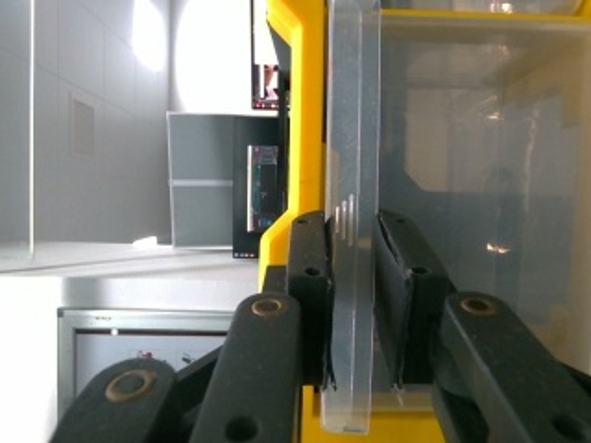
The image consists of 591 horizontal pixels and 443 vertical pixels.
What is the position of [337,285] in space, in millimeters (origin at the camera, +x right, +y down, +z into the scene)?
(9, 14, 87)

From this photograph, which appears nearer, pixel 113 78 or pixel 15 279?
pixel 15 279

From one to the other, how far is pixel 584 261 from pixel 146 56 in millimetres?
4077

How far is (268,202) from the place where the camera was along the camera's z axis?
1.656m

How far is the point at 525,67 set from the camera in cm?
10.9

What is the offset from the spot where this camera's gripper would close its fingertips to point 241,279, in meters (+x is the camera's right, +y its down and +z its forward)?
(-0.194, 0.187, 1.232)

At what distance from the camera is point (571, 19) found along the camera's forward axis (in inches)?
3.68

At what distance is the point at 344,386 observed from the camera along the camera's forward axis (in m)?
0.087

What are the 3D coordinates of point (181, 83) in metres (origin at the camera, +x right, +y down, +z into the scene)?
(-1.113, -1.351, 3.961)

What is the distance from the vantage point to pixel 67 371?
1.376 metres

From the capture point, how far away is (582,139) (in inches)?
3.83

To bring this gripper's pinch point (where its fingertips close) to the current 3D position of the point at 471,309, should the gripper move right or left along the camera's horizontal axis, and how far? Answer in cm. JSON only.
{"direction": "right", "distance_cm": 1.9}

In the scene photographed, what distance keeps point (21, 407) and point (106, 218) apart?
71.75 inches

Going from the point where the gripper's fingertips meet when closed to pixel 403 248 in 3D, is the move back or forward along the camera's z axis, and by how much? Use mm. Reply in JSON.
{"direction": "back", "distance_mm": 32}

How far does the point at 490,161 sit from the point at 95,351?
1.518 metres

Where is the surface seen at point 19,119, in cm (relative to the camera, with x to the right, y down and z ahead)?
(-154.3, -57.3, 227.2)

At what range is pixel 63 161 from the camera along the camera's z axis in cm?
264.4

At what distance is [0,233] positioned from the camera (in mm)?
2132

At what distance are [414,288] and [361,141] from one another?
3.3 centimetres

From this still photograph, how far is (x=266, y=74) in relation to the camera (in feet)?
5.256

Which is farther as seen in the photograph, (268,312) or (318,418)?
(318,418)

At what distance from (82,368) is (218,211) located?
847mm

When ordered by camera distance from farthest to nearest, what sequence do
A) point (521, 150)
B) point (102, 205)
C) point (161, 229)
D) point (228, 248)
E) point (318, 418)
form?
point (161, 229)
point (102, 205)
point (228, 248)
point (521, 150)
point (318, 418)

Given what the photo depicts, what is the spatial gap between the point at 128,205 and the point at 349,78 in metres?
3.493

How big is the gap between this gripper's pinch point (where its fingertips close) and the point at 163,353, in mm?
1381

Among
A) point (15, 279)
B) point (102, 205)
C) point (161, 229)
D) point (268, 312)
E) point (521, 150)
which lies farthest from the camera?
point (161, 229)

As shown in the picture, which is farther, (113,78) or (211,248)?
(113,78)
